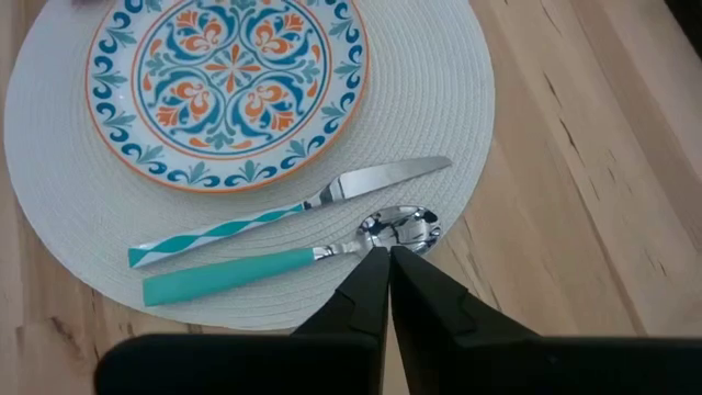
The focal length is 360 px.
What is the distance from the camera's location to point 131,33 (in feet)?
0.878

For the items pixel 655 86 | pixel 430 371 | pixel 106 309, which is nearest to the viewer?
pixel 430 371

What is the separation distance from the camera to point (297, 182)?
25.0 cm

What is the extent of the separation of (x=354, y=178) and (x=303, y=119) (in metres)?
0.057

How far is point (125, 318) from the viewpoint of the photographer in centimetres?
23.0

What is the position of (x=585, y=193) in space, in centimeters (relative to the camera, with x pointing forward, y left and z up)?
(25.0, -16.6, 0.5)

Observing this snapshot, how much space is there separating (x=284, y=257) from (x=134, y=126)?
5.69 inches

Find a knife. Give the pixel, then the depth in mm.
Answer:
[291,209], 236 mm

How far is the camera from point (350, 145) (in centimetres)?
25.7

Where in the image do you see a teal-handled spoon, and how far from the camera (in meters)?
(280, 263), 0.227 meters

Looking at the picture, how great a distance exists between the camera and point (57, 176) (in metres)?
0.251

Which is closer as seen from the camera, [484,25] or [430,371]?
[430,371]

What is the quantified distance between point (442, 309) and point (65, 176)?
0.961 feet

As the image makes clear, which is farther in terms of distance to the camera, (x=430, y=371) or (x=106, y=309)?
(x=106, y=309)

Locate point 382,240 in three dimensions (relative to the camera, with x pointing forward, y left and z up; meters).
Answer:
(0.228, -0.019, -0.026)

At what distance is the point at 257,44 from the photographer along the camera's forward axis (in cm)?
27.1

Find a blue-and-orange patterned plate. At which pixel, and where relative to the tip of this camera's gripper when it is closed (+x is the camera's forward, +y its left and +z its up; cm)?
(231, 81), offset (15.4, 10.1, 10.7)

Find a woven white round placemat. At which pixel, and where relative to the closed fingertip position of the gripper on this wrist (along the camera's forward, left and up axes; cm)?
(461, 144), offset (14.8, -6.9, 5.9)

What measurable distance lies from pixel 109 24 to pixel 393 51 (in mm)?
216

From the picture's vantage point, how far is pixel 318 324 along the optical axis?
6.0 cm

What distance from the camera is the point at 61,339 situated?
22.7 cm
